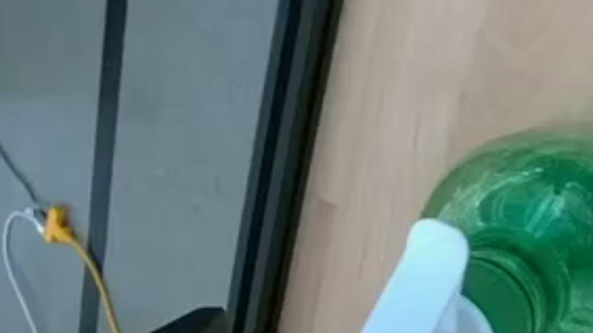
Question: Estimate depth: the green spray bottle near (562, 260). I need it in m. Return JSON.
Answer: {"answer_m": 0.177}

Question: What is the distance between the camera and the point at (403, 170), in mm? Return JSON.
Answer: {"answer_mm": 286}

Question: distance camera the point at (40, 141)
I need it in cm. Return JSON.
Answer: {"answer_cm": 195.0}

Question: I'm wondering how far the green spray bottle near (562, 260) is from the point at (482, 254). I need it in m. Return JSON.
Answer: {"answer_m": 0.029}

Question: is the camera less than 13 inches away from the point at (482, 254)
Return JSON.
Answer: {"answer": true}

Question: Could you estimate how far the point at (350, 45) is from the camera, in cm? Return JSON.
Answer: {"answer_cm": 29.3}

